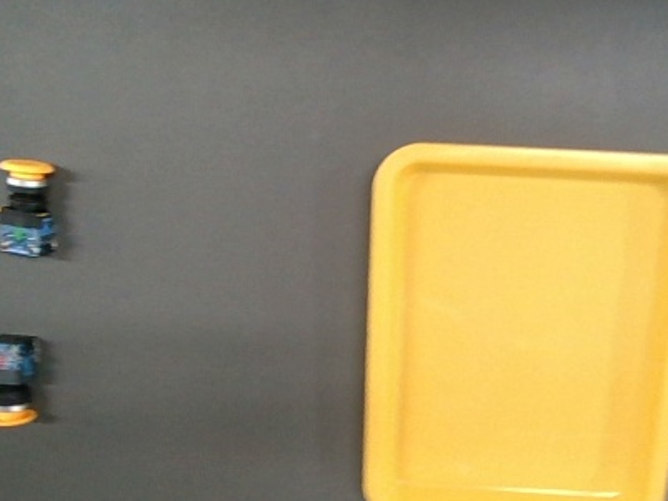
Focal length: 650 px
| point (9, 338) camera range (inches) | 24 |
| pixel of the yellow tray | (532, 237) |
| depth reading for point (317, 24) (inches) | 21 |
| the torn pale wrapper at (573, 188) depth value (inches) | not in view |
